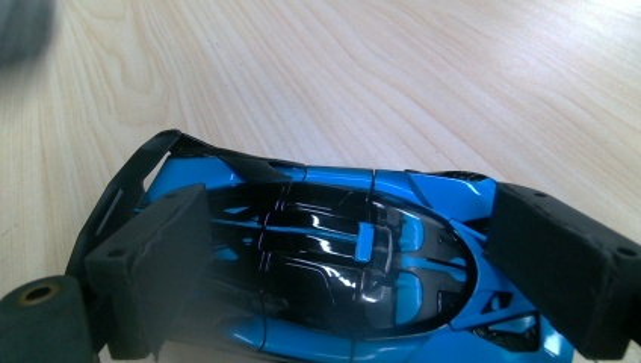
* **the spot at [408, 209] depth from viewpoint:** 10 cm
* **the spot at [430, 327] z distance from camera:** 9 cm
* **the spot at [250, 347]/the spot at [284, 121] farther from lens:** the spot at [284, 121]
